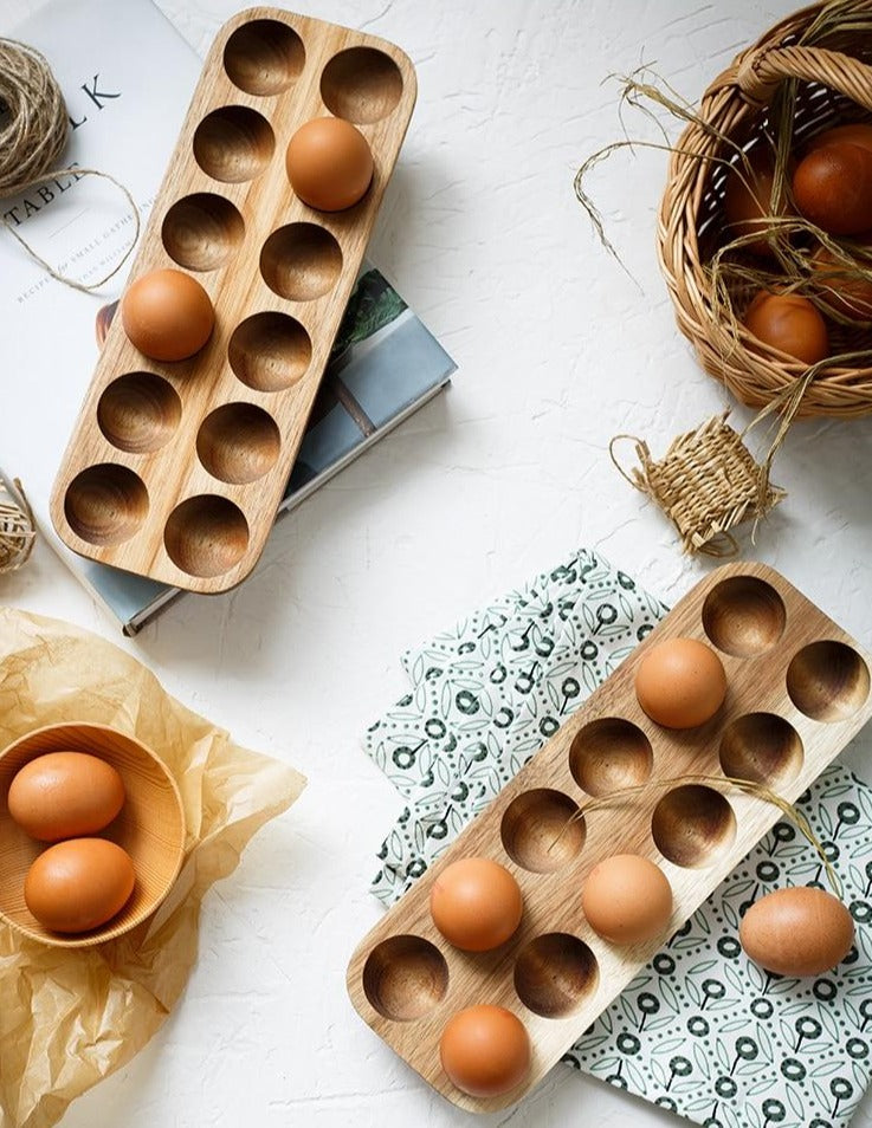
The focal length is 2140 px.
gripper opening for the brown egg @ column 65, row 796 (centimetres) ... 4.3
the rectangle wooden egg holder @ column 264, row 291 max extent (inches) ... 11.8
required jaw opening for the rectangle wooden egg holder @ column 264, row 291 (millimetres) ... 110
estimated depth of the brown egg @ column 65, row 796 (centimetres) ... 105.4
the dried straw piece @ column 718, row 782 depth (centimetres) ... 108.0
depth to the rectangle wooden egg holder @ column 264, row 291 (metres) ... 1.108
